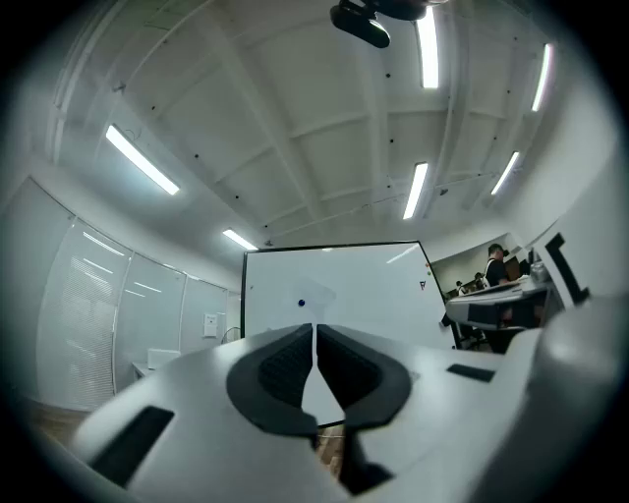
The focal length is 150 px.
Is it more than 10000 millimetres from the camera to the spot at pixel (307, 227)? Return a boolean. false
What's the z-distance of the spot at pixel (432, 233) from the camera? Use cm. ~394.5 centimetres
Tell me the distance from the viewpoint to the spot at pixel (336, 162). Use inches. ~103.3 inches
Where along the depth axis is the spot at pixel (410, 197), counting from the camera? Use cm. ~222.0 centimetres
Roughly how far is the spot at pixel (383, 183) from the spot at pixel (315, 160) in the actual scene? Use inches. ~60.6 inches
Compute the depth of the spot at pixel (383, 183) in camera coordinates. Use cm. ~289.7 centimetres
